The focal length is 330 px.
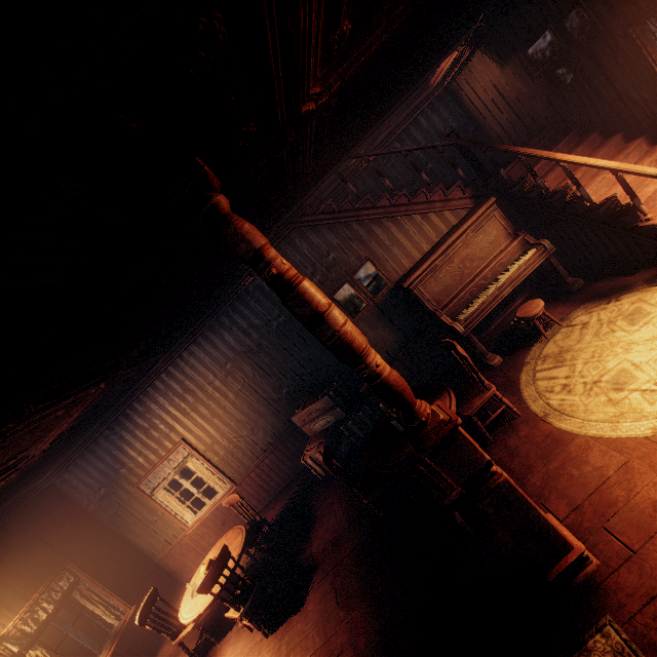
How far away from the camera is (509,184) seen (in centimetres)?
537

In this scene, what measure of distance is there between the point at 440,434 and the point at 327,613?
333cm

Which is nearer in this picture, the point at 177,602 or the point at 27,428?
the point at 27,428

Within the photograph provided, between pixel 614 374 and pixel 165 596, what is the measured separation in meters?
9.29

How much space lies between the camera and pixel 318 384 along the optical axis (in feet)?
24.2

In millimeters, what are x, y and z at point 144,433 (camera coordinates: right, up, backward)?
(-4038, -2306, -7199)

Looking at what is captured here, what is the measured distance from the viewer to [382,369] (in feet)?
7.27

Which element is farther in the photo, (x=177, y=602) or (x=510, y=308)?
(x=177, y=602)

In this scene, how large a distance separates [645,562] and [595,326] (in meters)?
2.78

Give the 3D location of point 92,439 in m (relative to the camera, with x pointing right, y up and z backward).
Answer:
(-5.05, -2.39, -7.04)

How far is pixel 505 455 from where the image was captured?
3.78m

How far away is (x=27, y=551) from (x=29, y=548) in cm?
6

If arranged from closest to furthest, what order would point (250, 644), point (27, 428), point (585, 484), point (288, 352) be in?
point (585, 484), point (27, 428), point (250, 644), point (288, 352)

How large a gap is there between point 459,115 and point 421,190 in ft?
8.71

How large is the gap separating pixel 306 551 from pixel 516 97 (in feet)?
27.3

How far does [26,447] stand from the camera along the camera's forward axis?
3.97 metres

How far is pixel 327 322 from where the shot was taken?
2.10 meters

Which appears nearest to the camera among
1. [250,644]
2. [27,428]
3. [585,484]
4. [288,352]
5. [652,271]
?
[585,484]

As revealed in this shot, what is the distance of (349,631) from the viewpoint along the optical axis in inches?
141

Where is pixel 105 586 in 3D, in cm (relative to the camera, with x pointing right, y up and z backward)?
(-442, -511, -650)

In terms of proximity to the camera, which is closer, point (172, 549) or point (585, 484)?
point (585, 484)

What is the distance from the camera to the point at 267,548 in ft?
18.5

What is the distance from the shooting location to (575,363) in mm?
3982
